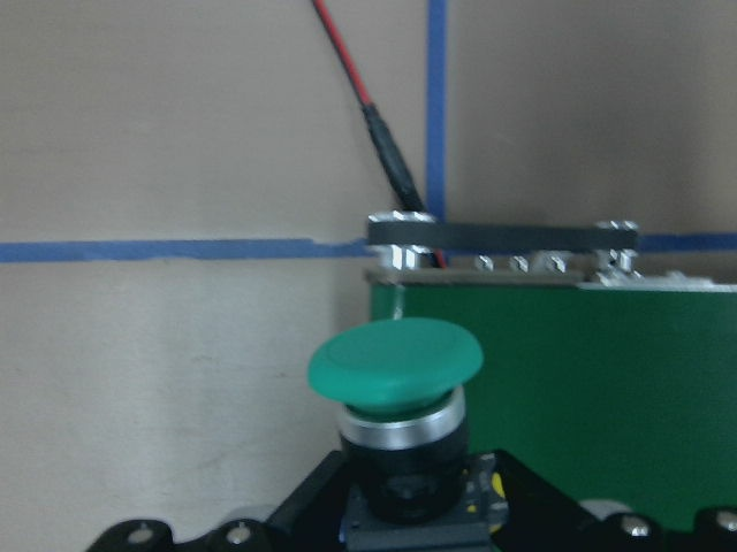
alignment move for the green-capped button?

Left: 0.9 cm / up: 4.1 cm

